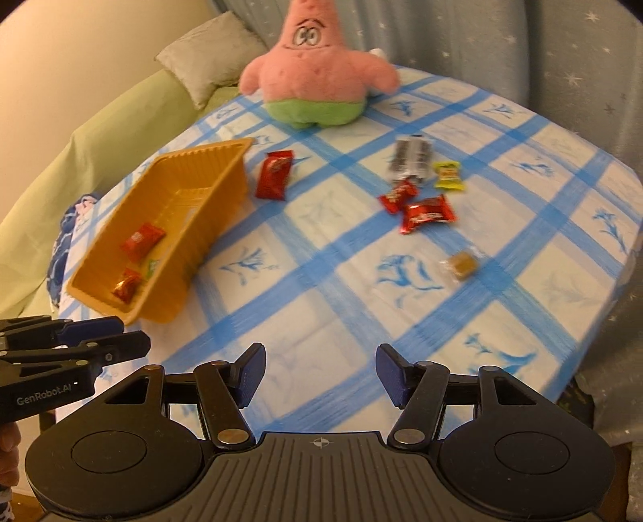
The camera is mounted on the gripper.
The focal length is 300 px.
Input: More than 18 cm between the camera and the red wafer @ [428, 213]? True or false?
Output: True.
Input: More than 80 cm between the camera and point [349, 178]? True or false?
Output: False.
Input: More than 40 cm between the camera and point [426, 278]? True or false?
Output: False.
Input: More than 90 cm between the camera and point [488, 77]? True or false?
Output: False.
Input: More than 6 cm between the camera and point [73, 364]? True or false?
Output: True.
